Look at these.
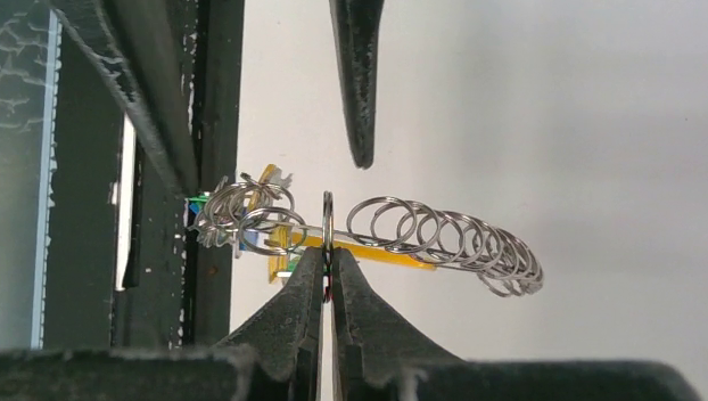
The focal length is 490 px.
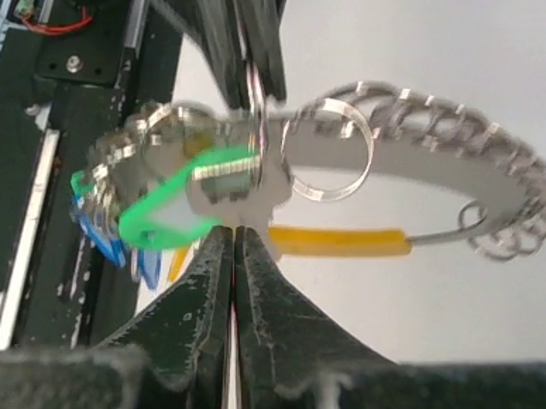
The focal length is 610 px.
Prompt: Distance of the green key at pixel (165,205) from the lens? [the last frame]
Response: The image puts the green key at pixel (165,205) at a depth of 0.156 meters.

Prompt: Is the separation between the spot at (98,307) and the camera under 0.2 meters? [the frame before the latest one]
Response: No

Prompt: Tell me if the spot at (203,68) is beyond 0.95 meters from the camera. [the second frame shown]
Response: No

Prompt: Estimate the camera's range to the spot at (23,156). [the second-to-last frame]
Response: Relative to the camera, the spot at (23,156) sits at a depth of 0.410 meters.

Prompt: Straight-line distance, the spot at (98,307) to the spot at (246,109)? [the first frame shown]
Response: The Euclidean distance from the spot at (98,307) to the spot at (246,109) measures 0.213 meters.

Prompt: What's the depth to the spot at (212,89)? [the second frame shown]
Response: The depth of the spot at (212,89) is 0.531 meters.

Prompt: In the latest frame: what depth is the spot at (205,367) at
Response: The camera sees the spot at (205,367) at a depth of 0.072 meters.

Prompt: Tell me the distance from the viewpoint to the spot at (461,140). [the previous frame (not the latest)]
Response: From where the picture was taken, the spot at (461,140) is about 0.444 meters away.

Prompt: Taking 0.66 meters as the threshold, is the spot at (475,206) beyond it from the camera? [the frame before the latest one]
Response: No

